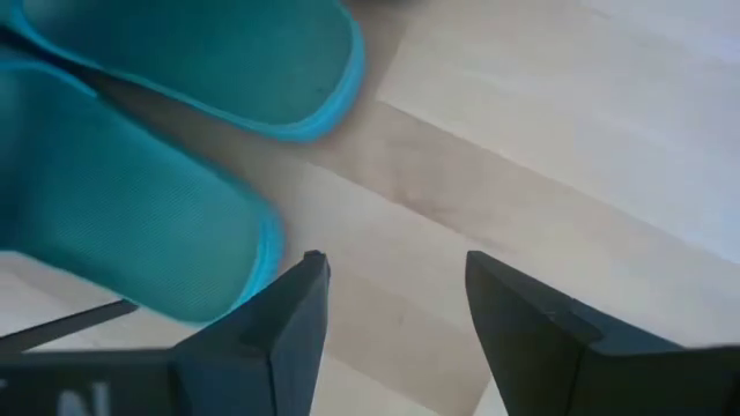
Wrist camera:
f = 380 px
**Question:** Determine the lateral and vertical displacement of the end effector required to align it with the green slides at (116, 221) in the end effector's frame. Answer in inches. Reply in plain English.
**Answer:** The in-plane displacement from the gripper axis to the green slides at (116, 221) amounts to 6.1 in to the left and 1.0 in down.

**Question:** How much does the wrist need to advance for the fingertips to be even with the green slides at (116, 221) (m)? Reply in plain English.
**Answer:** The forward offset of the green slides at (116, 221) from the gripper's fingertips along the tool axis is 0.101 m.

